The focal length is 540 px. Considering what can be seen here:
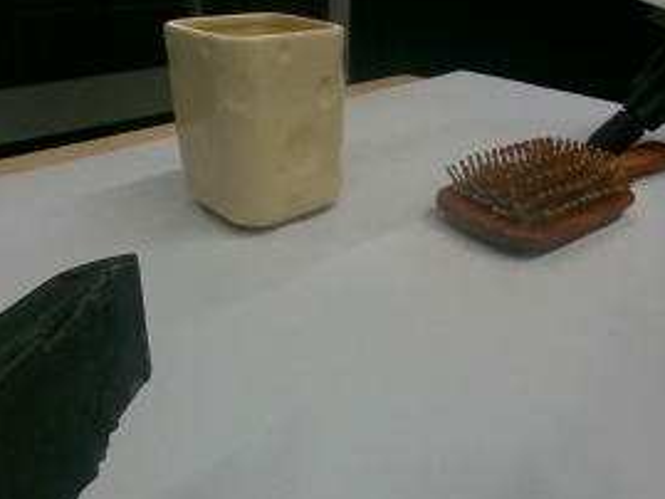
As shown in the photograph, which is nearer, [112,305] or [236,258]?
[112,305]

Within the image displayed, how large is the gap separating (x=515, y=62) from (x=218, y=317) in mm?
1197

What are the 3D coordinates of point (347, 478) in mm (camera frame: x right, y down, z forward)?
(5, 77, 179)

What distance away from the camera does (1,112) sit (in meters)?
1.542

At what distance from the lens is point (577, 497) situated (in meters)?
0.170

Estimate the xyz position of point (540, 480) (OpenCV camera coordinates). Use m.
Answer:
(0.070, 0.078, 0.176)

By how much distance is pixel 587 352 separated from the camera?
232 millimetres

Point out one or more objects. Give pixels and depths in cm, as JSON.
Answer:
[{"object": "brush", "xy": [535, 188], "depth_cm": 31.1}]

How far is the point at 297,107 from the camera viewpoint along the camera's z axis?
0.300m

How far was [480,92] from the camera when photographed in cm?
62.4

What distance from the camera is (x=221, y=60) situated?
274 mm

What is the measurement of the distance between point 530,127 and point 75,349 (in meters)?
0.516

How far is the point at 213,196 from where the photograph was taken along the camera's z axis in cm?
32.7

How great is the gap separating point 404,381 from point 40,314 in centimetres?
17.0

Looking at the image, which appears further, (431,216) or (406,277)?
(431,216)

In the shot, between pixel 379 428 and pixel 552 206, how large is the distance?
18.0 cm

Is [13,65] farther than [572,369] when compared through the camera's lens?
Yes

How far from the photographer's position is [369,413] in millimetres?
203
